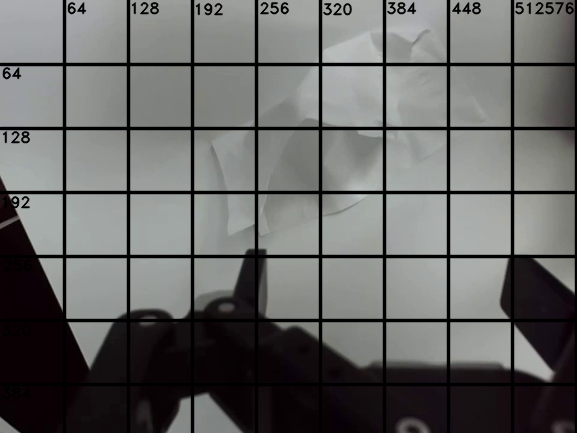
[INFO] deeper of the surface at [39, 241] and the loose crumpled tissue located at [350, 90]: the surface at [39, 241]
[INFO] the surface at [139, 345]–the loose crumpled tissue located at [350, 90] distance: 286 mm
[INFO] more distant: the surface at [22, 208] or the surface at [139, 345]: the surface at [22, 208]
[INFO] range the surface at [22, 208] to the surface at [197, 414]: 294 mm
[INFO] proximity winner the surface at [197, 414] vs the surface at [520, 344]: the surface at [520, 344]
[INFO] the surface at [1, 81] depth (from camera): 395 mm
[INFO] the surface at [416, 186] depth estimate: 361 mm
